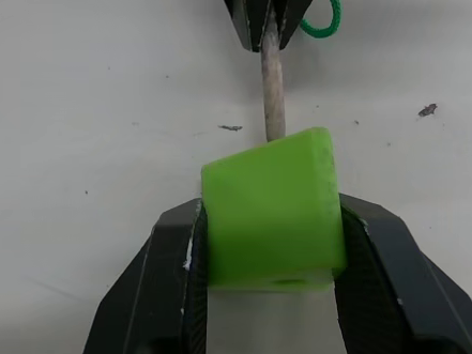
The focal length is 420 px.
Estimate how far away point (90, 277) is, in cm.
9.7
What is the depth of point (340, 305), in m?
0.085
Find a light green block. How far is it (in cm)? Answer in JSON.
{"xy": [270, 195], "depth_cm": 8.3}
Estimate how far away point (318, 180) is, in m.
0.079
